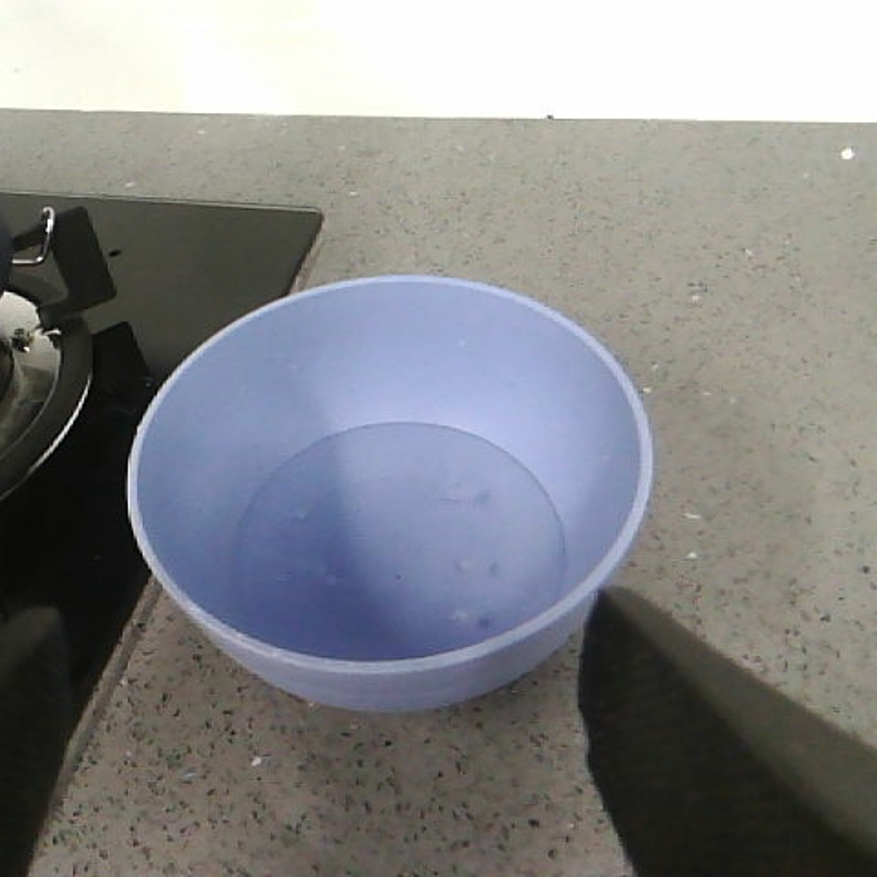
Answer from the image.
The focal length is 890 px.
Is the bowl @ column 388, row 479 less than 30 cm from where the fingers end?
yes
